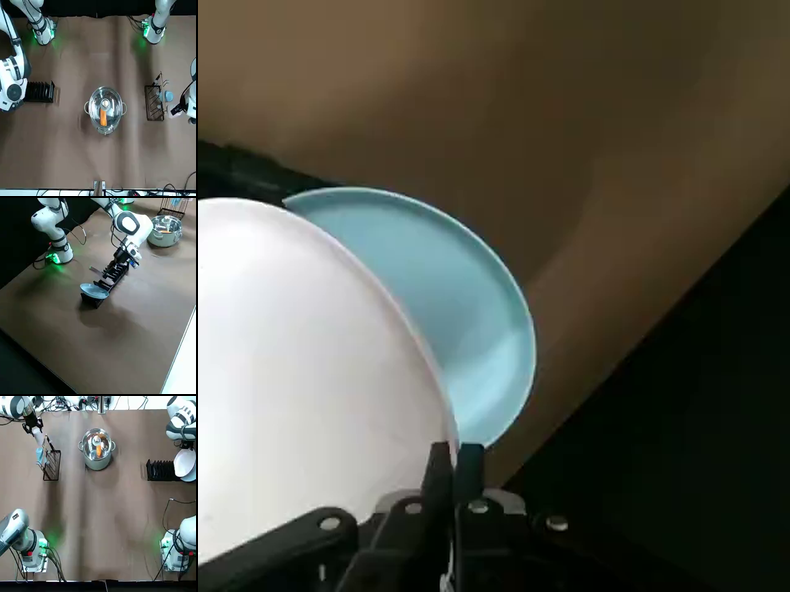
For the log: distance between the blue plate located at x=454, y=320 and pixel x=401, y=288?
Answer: 1.4 in.
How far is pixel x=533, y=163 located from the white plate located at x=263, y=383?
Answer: 9.0 in.
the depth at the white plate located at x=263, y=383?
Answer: 7.1 in.
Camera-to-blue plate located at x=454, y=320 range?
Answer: 11.0 in.
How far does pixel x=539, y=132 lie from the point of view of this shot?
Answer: 12.5 in.
